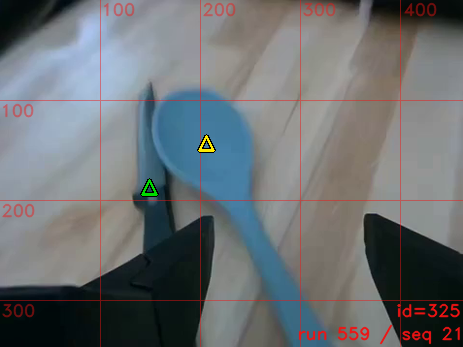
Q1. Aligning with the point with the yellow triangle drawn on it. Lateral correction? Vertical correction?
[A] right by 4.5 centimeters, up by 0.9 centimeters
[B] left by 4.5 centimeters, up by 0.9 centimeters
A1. B

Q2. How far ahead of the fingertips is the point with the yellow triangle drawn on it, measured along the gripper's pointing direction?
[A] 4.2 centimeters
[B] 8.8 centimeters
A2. B

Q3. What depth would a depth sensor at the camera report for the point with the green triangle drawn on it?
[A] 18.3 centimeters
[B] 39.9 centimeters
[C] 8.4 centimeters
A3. A

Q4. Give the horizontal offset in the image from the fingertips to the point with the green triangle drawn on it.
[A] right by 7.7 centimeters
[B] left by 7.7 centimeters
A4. B

